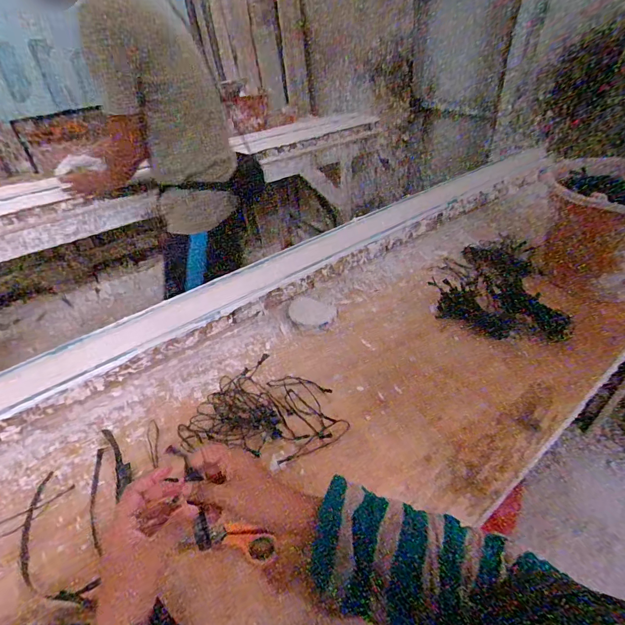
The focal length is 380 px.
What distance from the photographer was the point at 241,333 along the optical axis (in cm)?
69.7

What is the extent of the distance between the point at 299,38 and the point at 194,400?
75.28 inches

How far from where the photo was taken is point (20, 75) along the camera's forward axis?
1.726 m

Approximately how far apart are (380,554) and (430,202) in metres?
0.862

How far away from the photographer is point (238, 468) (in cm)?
48.2

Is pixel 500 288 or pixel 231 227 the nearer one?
pixel 500 288

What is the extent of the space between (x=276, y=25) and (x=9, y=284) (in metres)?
1.947

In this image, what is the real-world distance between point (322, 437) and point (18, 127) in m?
2.197

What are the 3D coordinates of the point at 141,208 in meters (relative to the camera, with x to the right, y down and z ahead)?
(-0.591, -0.361, 1.317)

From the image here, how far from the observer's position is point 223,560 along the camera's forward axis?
15.96 inches

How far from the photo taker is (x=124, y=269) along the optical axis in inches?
90.57

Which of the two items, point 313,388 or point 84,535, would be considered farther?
point 313,388

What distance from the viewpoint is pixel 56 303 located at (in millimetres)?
2211

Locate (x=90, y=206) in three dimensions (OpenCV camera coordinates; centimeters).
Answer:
(-72.9, -34.8, 125.0)

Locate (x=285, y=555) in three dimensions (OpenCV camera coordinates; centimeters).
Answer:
(-2.8, 25.9, 40.6)

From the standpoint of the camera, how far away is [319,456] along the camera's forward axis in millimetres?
502

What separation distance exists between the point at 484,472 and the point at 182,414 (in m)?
0.421

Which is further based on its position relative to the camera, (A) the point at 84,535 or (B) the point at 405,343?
(B) the point at 405,343

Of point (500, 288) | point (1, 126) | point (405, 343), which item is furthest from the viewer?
point (1, 126)

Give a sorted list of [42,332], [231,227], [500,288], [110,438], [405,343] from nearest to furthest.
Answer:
[110,438] → [405,343] → [500,288] → [231,227] → [42,332]

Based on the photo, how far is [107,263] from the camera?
2.277m

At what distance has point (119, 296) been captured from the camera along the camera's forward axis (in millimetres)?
2324

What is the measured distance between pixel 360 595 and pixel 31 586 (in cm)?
34.3
